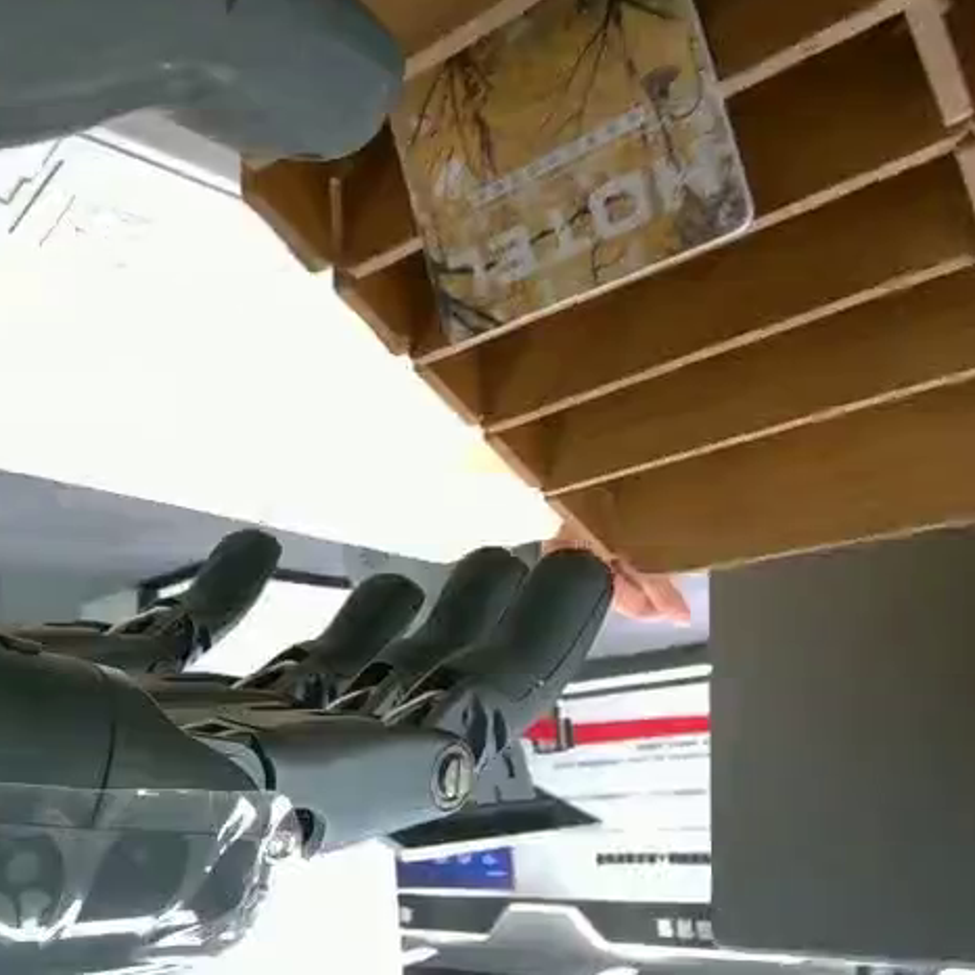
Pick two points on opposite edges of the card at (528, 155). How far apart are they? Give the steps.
Actual size ≈ 5.2 cm
Endpoints: (411, 202), (713, 83)
Size in pixels = √((713 − 411)² + (202 − 83)²) = 325 px
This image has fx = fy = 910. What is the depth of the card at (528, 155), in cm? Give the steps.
Distance from the camera = focal length × actual size / size in pixels = 910 × 5.2 / 325 = 14.6 cm
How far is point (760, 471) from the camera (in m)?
0.213
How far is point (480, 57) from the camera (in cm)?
14.7
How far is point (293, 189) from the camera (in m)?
0.172
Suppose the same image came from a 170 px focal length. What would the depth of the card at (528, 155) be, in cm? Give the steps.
Distance from the camera = focal length × actual size / size in pixels = 170 × 5.2 / 325 = 2.7 cm
